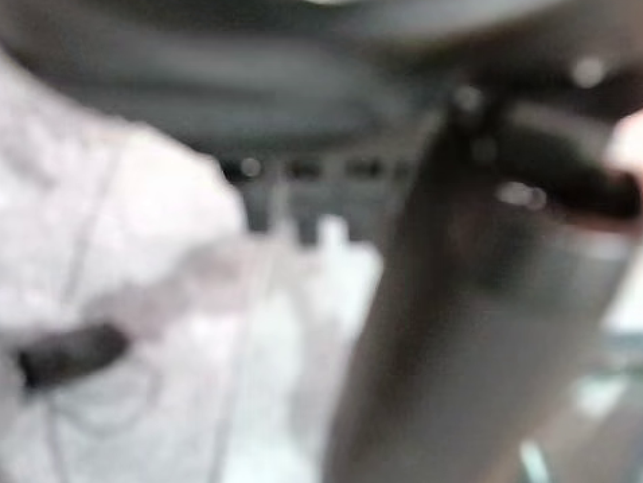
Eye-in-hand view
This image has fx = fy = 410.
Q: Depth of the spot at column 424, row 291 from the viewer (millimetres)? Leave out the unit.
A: 62
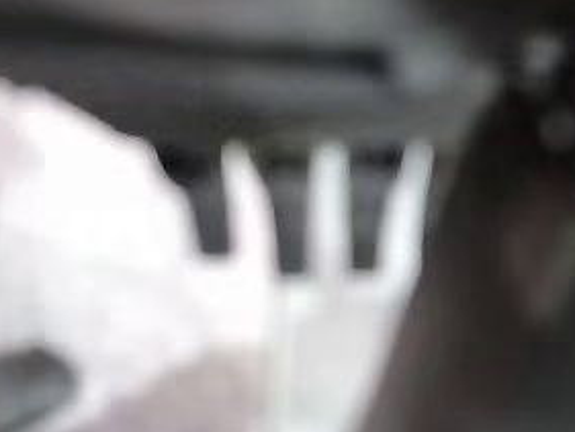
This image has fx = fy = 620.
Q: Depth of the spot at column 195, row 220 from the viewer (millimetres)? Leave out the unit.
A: 163
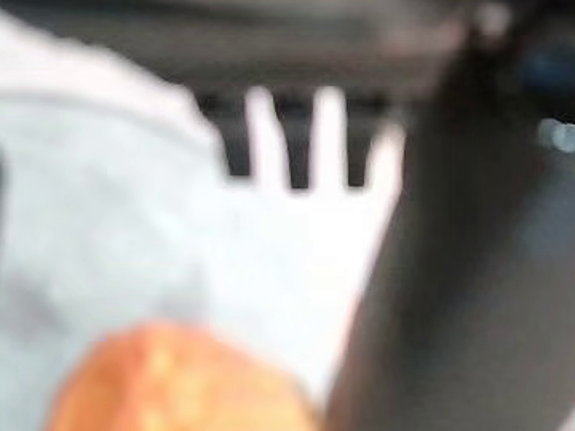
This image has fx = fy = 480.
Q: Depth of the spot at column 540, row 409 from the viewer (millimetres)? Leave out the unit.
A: 65
